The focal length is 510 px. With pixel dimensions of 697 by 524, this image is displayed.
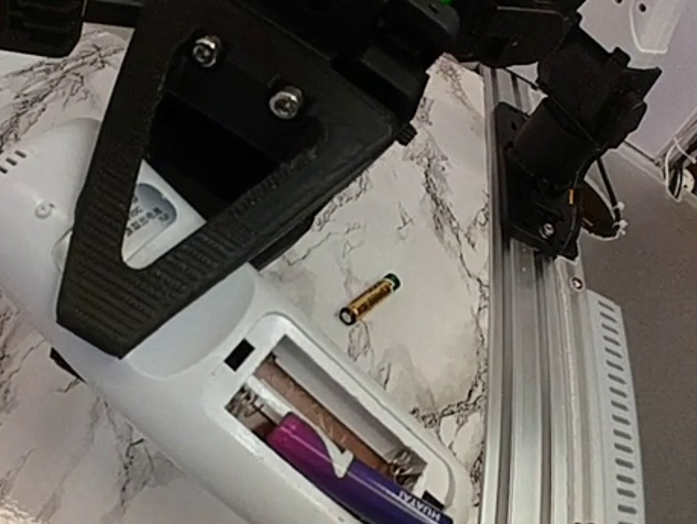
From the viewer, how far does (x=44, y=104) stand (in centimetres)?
29.2

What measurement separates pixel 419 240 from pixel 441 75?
0.833 feet

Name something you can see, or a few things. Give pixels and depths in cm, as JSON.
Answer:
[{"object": "gold battery", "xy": [371, 298], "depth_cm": 27.5}, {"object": "dark blue-purple battery", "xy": [354, 486], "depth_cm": 9.7}]

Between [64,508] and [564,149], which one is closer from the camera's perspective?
[64,508]

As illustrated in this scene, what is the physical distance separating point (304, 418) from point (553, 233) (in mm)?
320

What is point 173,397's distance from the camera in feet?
0.299

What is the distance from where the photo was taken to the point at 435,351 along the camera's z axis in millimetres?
279

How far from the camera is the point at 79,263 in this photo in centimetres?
8.3

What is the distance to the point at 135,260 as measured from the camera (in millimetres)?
93

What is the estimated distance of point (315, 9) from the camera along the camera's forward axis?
0.109 m

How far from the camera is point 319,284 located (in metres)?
0.279

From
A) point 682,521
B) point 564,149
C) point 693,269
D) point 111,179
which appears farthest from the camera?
point 693,269

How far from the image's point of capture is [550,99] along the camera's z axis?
382mm

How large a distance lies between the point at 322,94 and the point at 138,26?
0.043m

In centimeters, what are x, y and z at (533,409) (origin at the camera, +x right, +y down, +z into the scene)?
(10.8, 8.5, 27.7)

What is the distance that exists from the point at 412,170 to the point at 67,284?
318 millimetres

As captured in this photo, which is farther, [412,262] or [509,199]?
[509,199]

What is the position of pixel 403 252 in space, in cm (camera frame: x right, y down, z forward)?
(3.4, -0.6, 31.8)
